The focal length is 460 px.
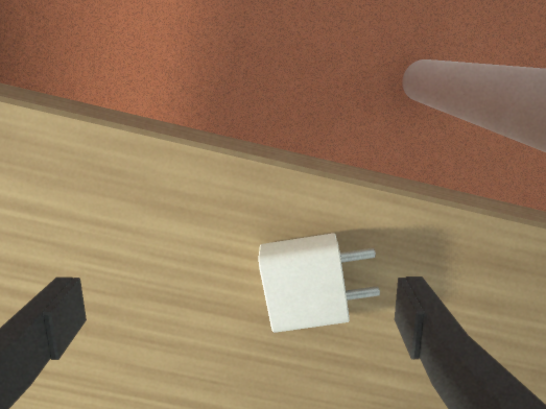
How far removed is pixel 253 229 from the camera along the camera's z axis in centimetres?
20.8

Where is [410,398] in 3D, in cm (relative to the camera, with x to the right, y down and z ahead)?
(7.1, 10.0, 23.7)

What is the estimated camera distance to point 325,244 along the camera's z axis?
0.194m

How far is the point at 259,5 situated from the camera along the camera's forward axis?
0.949 metres

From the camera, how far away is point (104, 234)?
0.692ft

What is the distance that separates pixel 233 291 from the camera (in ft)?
0.719

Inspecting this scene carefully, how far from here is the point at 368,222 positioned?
0.677 feet

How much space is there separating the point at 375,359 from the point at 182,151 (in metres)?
0.139

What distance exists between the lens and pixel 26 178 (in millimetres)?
203

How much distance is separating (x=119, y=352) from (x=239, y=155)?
118mm

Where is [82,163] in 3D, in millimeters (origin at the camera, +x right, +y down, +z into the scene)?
(-83, -18, 200)

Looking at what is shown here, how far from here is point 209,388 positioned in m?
0.238

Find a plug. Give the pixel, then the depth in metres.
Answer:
(308, 282), 0.194 metres

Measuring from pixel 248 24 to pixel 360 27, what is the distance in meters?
0.237

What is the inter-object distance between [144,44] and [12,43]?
28.7 centimetres
